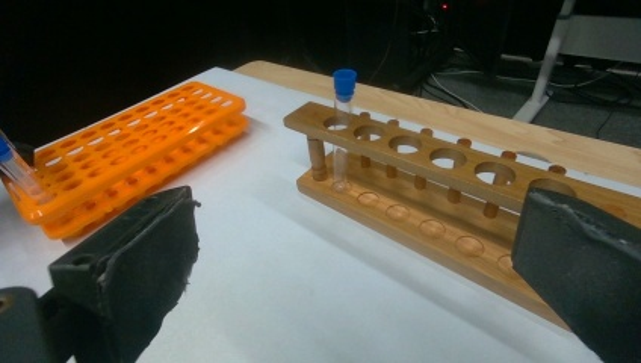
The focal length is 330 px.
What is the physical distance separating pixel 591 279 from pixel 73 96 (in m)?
1.182

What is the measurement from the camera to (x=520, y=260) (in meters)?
0.084

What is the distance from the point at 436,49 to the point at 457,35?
19.4 cm

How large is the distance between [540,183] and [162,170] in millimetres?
343

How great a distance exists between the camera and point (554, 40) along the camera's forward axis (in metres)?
1.313

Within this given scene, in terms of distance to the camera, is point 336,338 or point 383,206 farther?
point 383,206

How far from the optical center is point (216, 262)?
10.97 inches

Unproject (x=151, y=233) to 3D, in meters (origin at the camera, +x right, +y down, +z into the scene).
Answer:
(-0.035, 0.011, 0.068)

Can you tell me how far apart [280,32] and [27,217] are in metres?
1.484

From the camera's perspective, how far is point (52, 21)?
858 millimetres

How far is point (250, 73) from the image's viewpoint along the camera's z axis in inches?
25.32

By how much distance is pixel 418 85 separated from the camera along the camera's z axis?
178.3 cm

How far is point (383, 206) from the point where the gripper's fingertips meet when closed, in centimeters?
17.7

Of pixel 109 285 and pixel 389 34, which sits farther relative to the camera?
pixel 389 34

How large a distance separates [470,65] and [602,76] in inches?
24.16

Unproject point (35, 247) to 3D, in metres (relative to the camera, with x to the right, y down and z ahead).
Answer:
(-0.278, 0.065, 0.318)

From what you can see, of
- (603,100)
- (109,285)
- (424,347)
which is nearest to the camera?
(109,285)

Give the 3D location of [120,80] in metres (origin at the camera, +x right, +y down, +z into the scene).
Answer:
(-0.635, -0.318, 1.038)

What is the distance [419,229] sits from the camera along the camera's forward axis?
0.261 metres

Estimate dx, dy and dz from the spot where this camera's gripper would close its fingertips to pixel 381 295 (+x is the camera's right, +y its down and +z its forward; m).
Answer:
(0.036, 0.076, 0.125)

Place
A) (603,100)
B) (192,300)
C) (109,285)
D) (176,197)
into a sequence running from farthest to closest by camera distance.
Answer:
1. (603,100)
2. (192,300)
3. (176,197)
4. (109,285)

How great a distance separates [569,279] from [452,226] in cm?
19.5

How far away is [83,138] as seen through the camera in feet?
1.245

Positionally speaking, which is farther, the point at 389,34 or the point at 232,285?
the point at 389,34

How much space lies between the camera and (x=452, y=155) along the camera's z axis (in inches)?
8.70

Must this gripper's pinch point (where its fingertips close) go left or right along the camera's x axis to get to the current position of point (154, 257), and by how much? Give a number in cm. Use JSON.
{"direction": "left", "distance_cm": 4.4}

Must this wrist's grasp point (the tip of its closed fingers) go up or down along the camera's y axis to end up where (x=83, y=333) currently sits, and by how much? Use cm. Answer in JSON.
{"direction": "down", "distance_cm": 2.1}
